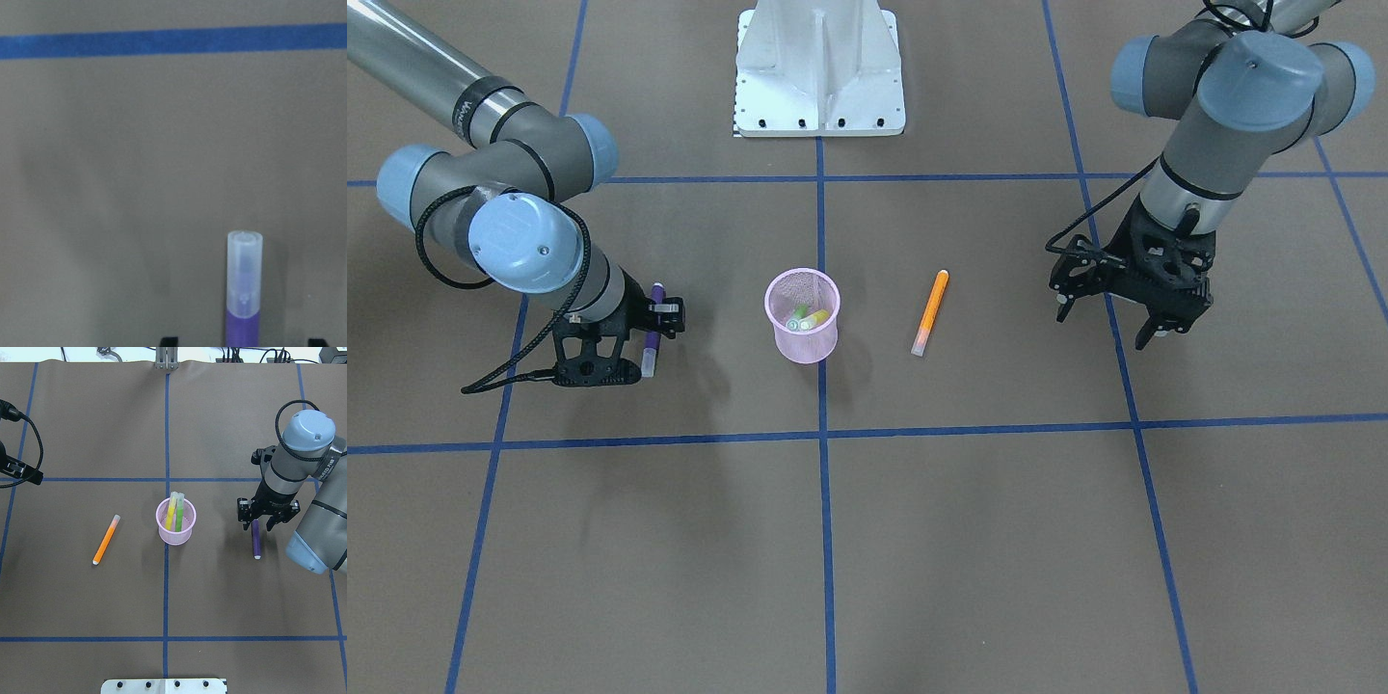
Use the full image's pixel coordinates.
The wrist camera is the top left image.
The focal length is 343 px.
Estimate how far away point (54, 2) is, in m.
0.15
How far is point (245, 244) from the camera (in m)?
0.15
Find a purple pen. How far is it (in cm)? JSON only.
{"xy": [243, 288], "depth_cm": 15.3}
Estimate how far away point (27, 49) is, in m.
0.15
